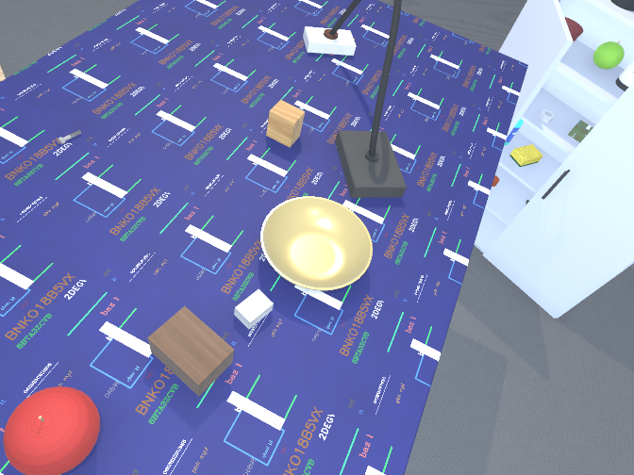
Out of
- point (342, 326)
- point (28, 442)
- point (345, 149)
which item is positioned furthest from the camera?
point (345, 149)

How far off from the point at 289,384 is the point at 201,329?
0.122 meters

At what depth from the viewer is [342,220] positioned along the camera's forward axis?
0.676 metres

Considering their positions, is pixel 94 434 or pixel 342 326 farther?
pixel 342 326

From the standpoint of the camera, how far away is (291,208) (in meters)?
0.665

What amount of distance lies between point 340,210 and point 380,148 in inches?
6.58

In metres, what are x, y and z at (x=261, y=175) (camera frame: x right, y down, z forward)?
(-0.087, -0.097, 0.727)

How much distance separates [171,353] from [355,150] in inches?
17.14

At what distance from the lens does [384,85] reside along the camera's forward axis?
26.71 inches

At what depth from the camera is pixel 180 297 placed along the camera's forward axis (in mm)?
581

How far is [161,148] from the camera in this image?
72.0 cm

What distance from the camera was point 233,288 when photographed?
603 millimetres

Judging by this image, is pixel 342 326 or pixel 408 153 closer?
pixel 342 326

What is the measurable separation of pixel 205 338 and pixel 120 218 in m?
0.232

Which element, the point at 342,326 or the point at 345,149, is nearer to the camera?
the point at 342,326

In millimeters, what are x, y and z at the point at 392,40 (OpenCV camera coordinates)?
(107, -282, 663)

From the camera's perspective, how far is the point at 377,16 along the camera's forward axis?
1091mm

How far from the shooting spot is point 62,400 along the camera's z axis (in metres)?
0.426

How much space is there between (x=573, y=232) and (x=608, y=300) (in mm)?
539

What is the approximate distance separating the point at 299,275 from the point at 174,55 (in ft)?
1.684

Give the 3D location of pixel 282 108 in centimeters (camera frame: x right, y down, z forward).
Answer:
(-5.6, -20.8, 74.9)

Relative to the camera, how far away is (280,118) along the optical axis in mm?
741

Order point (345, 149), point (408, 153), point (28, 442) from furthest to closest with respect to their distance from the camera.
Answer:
point (408, 153), point (345, 149), point (28, 442)
